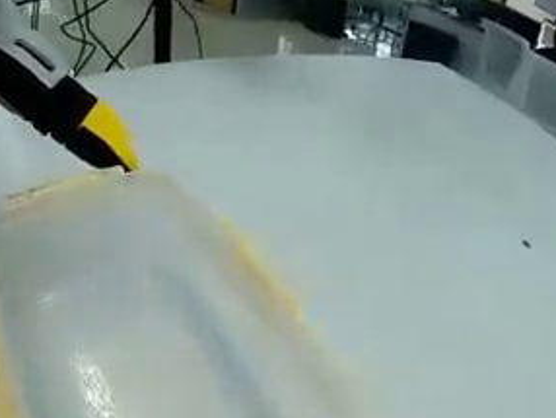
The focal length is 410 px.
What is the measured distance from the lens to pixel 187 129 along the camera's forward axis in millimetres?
404

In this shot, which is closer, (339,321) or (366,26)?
(339,321)

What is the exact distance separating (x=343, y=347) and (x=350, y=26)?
468.6 centimetres

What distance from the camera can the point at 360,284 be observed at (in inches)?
10.75

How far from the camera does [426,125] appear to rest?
55.0cm

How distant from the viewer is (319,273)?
0.273 m

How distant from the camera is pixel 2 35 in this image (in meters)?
0.156

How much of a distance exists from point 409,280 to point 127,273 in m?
0.199

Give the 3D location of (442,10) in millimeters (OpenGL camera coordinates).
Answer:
(1643, 1877, -3358)

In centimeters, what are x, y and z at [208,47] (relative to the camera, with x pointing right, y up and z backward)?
(-47.5, 125.9, -297.9)

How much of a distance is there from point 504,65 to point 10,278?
197.3 cm

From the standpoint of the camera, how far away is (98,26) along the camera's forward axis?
2679mm

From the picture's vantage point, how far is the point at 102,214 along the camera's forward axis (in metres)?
0.183

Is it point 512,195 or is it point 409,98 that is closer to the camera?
point 512,195

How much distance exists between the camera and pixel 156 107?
0.436m

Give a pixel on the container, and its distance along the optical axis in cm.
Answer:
(158, 389), 15.4 cm

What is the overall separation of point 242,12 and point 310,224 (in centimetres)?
421.9

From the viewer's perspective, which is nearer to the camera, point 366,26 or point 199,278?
point 199,278
